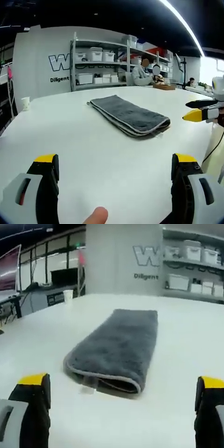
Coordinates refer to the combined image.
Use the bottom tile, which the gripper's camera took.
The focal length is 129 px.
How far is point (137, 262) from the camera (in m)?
2.58
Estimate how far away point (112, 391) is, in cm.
18.9
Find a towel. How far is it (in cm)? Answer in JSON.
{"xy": [116, 343], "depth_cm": 29.0}
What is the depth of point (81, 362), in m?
0.21
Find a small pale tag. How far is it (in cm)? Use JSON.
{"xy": [87, 389], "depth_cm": 19.0}
